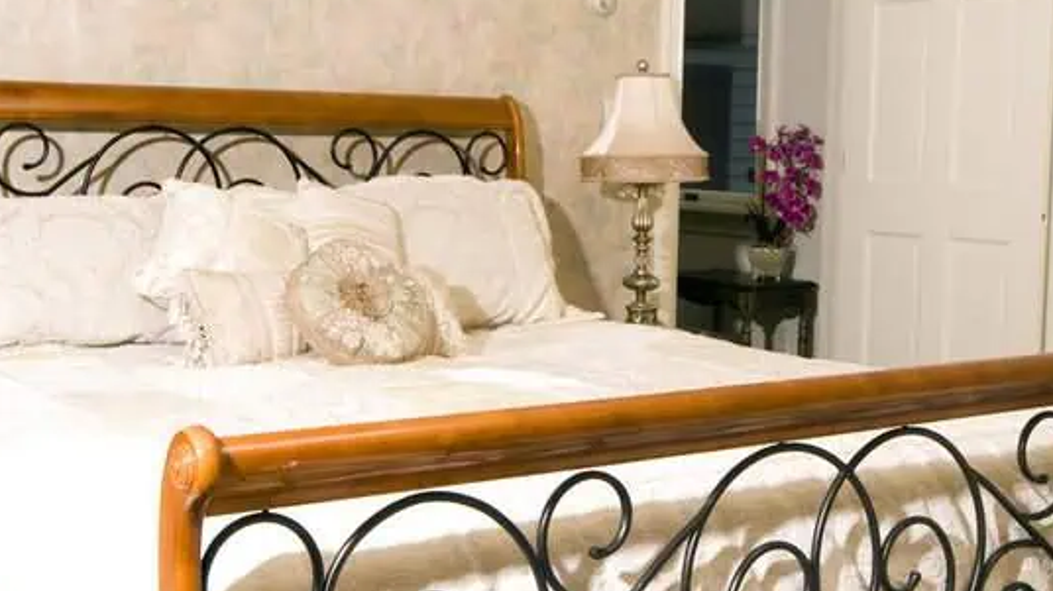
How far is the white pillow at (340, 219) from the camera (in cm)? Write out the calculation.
Edge pixels: (290, 212), (401, 228)
Real size: about 24.4 cm
Size in pixels = sqrt((401 - 290)^2 + (228 - 212)^2) = 112 px
Focal length: about 1590 px
Depth = focal length * real size / size in pixels = 1590 * 24.4 / 112 = 346.4 cm
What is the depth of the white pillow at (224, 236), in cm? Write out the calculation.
Edge pixels: (151, 252), (298, 253)
Real size: about 30.5 cm
Size in pixels = sqrt((298 - 151)^2 + (253 - 252)^2) = 147 px
Depth = focal length * real size / size in pixels = 1590 * 30.5 / 147 = 329.9 cm
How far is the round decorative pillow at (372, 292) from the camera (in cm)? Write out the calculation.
Edge pixels: (287, 303), (434, 303)
Real size: about 28.0 cm
Size in pixels = 434 - 287 = 147 px
Depth = focal length * real size / size in pixels = 1590 * 28.0 / 147 = 302.9 cm
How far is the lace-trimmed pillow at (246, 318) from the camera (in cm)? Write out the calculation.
Edge pixels: (172, 318), (292, 318)
Real size: about 23.2 cm
Size in pixels = 292 - 172 = 120 px
Depth = focal length * real size / size in pixels = 1590 * 23.2 / 120 = 307.4 cm
